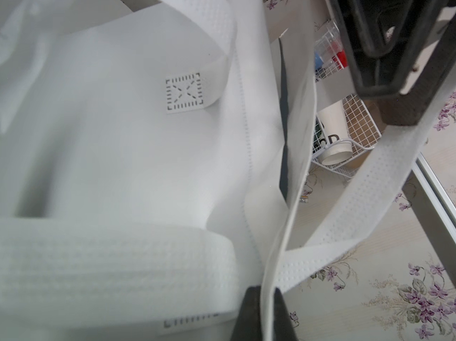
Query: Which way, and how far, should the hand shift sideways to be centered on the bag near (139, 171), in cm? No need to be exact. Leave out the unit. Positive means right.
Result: -6
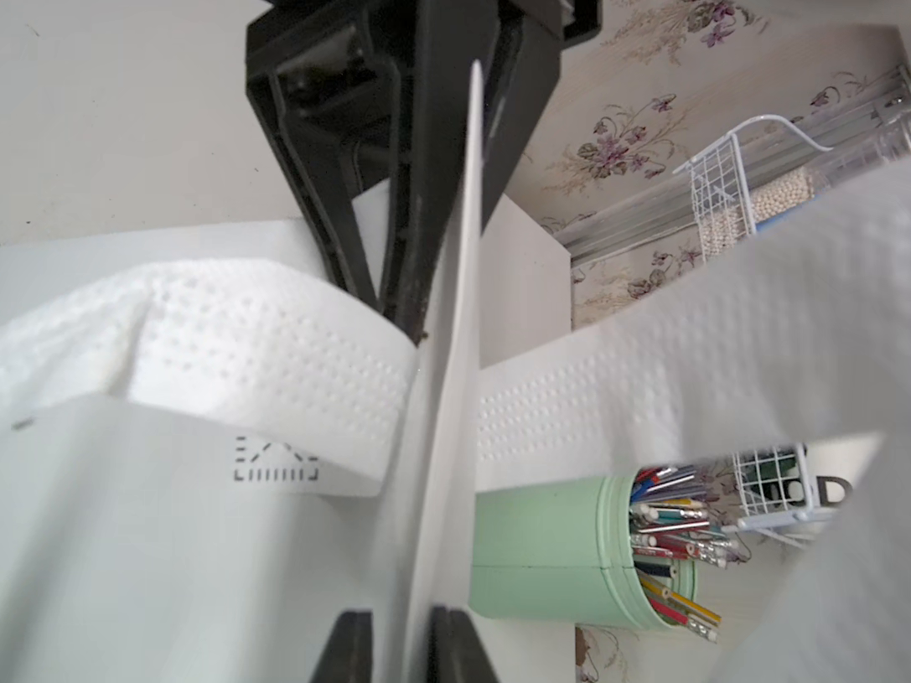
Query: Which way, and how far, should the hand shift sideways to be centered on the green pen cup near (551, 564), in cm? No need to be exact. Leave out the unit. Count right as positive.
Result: +11
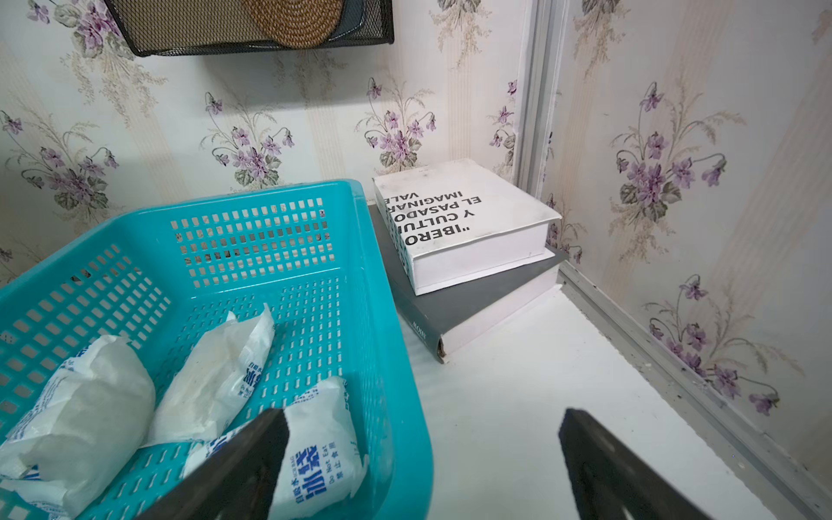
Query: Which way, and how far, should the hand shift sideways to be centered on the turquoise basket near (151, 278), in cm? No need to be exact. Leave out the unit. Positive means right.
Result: -29
